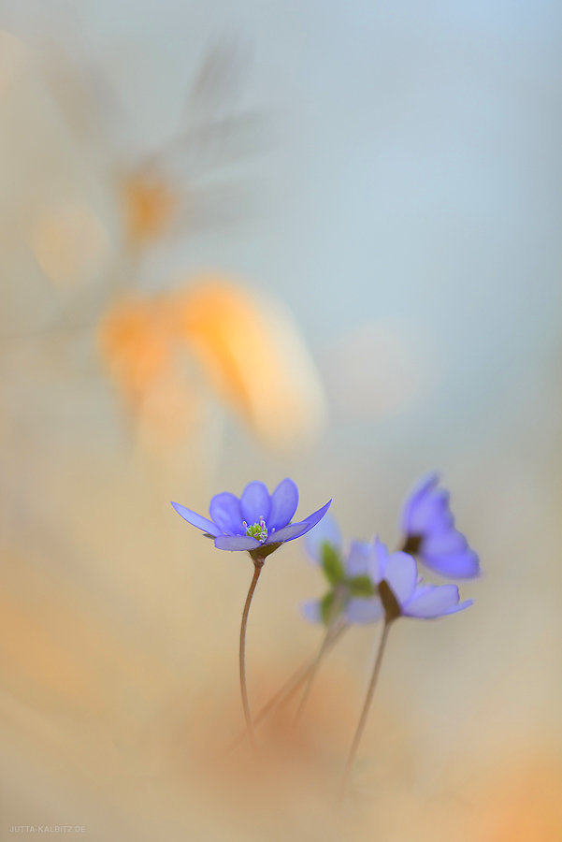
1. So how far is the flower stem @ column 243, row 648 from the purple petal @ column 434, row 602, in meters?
0.031 meters
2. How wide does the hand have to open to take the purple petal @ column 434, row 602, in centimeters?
0.5 centimeters
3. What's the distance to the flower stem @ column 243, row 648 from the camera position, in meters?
0.178 meters
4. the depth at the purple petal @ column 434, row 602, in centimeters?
17.7 centimeters
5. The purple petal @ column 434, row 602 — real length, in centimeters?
1.1 centimeters
